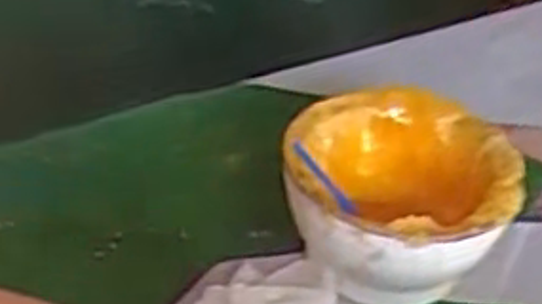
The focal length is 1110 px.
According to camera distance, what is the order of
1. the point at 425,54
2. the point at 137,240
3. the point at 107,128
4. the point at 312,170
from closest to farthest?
the point at 312,170, the point at 137,240, the point at 107,128, the point at 425,54

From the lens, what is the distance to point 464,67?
64.5 cm

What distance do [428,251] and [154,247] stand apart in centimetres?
13.3

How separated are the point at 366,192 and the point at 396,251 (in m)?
0.084

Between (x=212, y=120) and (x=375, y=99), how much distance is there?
0.328 ft

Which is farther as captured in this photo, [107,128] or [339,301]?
[107,128]

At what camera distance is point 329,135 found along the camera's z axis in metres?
0.509

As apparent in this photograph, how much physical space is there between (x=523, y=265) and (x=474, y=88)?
0.481 feet

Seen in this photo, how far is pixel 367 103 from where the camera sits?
0.513 m

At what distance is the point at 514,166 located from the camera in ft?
1.583

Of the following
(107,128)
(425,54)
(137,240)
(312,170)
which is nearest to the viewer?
(312,170)

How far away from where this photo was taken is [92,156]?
54.5 cm

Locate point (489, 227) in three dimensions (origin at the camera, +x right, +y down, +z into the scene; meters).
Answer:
(0.087, 0.030, 0.452)

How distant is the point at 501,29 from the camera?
68.6 centimetres

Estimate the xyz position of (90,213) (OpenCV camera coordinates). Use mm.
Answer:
(-83, 28, 505)

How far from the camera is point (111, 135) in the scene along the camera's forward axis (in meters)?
0.556

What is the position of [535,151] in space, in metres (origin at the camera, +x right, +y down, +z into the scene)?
(0.135, -0.001, 0.580)

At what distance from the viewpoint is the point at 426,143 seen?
513mm

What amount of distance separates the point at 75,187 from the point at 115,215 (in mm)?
29

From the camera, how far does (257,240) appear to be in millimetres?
512

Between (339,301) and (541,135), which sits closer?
(339,301)

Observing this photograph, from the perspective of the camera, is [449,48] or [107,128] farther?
[449,48]

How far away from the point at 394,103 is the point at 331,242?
95mm
